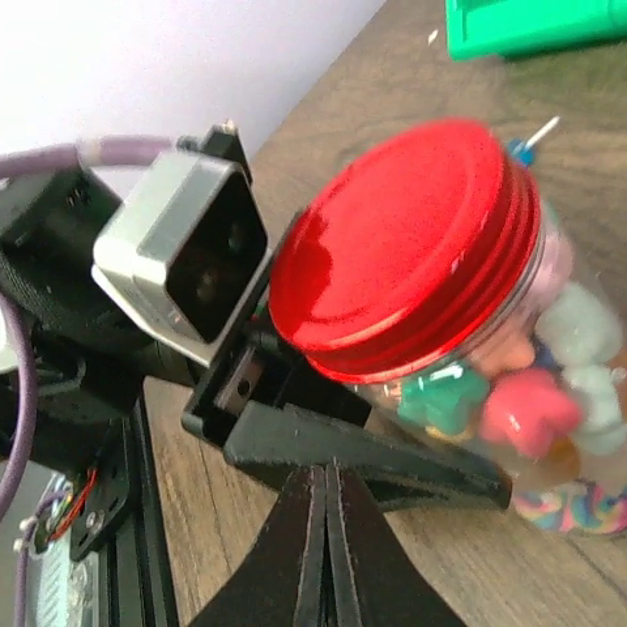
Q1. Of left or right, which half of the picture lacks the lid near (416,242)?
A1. Left.

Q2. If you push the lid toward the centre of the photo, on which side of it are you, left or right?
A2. Right.

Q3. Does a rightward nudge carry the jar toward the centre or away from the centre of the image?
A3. Away from the centre.

